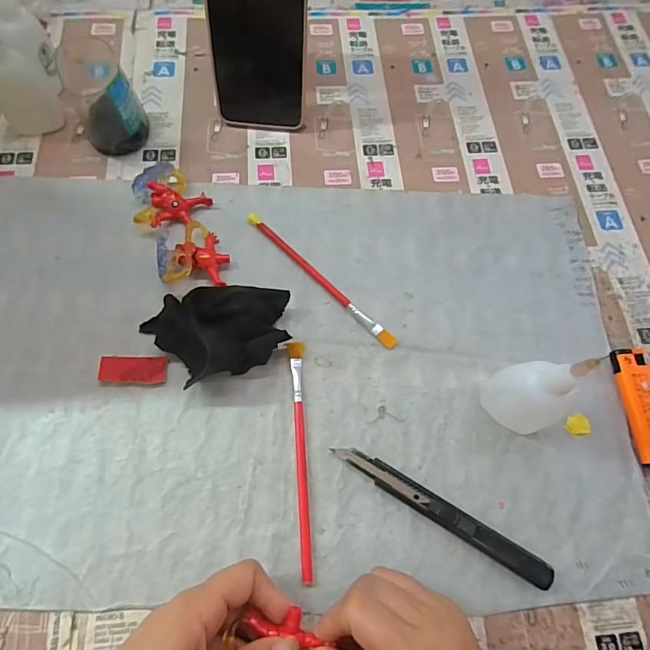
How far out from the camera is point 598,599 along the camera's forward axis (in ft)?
0.89

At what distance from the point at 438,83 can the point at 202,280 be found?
0.30 metres

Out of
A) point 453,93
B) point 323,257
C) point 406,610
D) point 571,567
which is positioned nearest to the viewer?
point 406,610

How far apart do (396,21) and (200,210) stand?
12.02 inches

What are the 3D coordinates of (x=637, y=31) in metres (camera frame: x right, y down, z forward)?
(0.330, -0.310, 0.473)

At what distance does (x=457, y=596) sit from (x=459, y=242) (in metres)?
0.25

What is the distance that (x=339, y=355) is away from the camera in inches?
12.75

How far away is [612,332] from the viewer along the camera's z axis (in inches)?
13.48

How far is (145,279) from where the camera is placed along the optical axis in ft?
1.11

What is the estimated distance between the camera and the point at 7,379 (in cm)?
30.3

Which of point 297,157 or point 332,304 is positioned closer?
point 332,304

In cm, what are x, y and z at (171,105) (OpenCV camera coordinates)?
(-14.1, -20.1, 41.1)

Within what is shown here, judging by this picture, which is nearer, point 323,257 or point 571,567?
point 571,567

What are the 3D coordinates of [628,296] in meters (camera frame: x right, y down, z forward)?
(0.241, -0.022, 0.356)

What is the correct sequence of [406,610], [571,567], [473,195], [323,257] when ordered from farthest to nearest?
[473,195] > [323,257] > [571,567] > [406,610]

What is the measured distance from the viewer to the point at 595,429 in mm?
311

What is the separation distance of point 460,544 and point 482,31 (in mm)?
489

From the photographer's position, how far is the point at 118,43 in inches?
17.16

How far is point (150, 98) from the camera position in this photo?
0.41 m

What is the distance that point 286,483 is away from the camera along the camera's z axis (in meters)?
0.29

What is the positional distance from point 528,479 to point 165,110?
1.395 feet

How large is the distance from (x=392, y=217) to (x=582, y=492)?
243 mm
